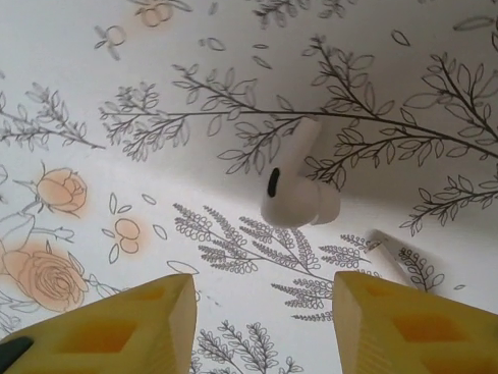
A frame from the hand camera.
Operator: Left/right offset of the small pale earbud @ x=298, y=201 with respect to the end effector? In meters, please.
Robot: 0.010 m right
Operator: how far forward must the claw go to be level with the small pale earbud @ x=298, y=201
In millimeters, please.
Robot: roughly 25 mm
